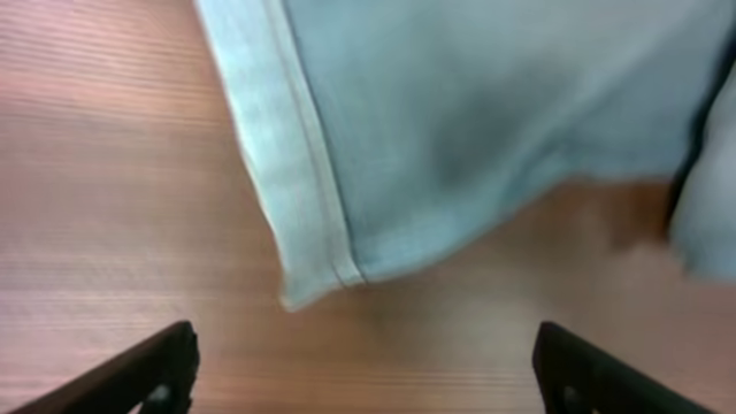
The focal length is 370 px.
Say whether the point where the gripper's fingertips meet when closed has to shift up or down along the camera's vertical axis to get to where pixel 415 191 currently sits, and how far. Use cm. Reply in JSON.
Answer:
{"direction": "up", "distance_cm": 4.2}

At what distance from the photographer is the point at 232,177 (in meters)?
0.176

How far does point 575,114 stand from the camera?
195mm

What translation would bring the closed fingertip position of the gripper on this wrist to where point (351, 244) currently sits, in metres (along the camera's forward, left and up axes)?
(0.101, 0.008, 0.015)

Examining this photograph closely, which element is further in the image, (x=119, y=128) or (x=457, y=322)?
(x=457, y=322)

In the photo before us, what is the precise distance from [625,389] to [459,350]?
172mm

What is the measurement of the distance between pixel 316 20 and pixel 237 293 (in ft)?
0.453

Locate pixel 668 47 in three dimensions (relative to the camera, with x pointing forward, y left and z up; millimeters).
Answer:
(193, -157, 84)

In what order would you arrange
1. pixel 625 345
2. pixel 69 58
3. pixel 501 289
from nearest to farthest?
1. pixel 69 58
2. pixel 501 289
3. pixel 625 345

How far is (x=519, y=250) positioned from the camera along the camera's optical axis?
0.213 m

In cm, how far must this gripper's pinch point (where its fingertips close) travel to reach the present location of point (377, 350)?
13.0

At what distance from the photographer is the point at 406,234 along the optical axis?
0.199 meters

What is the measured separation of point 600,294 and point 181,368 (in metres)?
0.238

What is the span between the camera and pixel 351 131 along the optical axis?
0.179 metres

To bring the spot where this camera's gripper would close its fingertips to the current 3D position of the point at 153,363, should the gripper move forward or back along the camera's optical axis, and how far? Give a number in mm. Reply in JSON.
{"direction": "back", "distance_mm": 19}

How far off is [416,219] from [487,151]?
50mm

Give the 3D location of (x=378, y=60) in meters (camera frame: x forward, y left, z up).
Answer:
(0.172, -0.004, 0.068)

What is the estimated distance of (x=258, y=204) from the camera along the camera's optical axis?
0.595 ft

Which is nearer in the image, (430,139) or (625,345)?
(430,139)

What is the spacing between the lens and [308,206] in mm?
186

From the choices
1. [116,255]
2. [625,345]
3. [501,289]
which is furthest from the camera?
[625,345]

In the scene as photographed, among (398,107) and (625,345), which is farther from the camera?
(625,345)

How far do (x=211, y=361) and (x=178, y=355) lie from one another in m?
0.132

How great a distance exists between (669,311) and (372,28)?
0.852 ft

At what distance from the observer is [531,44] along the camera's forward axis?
18.1 centimetres

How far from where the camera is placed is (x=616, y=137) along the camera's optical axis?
0.665ft

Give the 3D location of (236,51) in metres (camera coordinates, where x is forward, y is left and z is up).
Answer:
(0.161, 0.058, 0.068)
